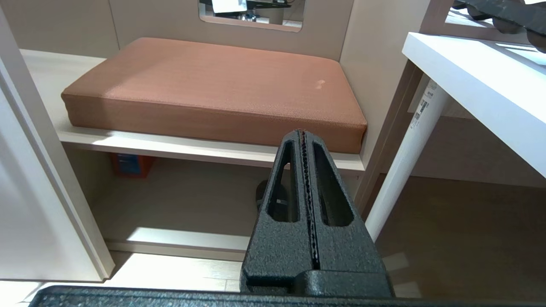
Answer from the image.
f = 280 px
The depth of the cushioned seat near (213, 84) is 0.661 m.
Between the point at (415, 244) and the point at (439, 54), the object deeper in the scene is the point at (415, 244).
In this image, the depth of the point at (400, 211) is roughly 1.048 m.
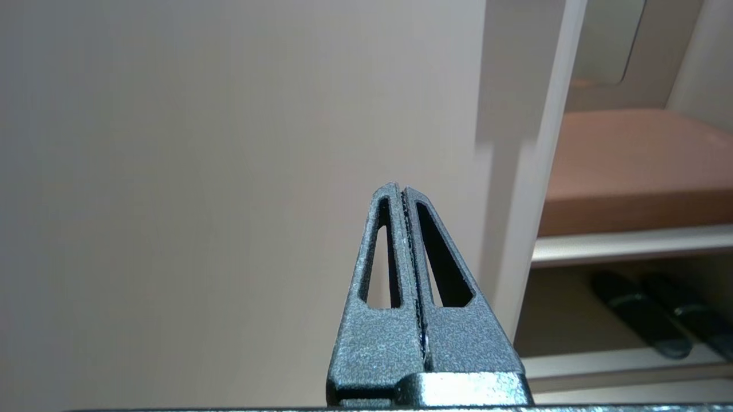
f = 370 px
The depth of the plain cream door panel near (200, 172) is 0.409 m.
Between the point at (156, 195) and the point at (287, 355), the object deeper in the scene is the point at (287, 355).
In this image, the depth of the point at (16, 288) is roughly 0.463 m.
